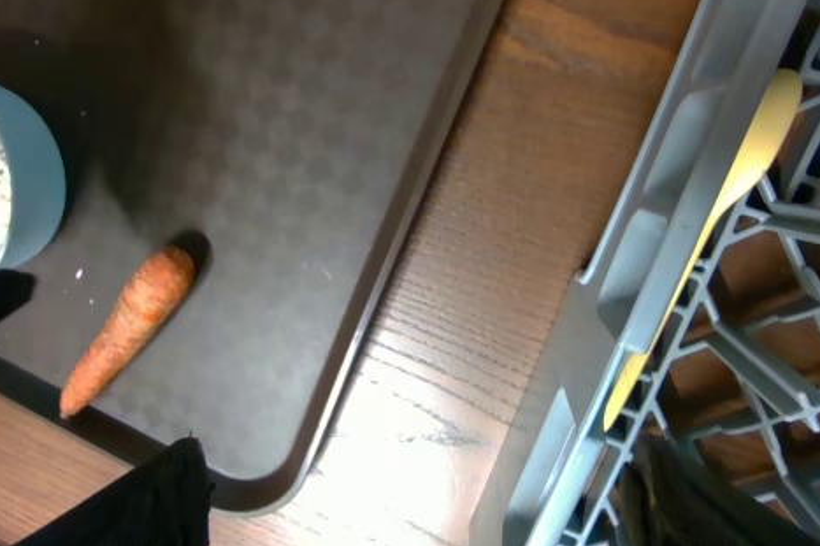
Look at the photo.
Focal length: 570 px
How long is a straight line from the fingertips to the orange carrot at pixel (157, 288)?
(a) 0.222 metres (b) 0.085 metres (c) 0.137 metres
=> a
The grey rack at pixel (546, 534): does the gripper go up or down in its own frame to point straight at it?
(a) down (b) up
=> a
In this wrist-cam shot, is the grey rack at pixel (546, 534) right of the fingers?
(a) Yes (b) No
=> a
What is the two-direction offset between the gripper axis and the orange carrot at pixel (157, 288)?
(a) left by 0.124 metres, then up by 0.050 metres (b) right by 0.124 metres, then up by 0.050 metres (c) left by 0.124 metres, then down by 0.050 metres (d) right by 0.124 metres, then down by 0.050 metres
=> c
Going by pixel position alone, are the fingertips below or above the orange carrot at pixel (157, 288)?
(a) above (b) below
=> b
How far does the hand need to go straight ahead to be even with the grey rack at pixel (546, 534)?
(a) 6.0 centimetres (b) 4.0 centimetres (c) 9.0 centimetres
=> a
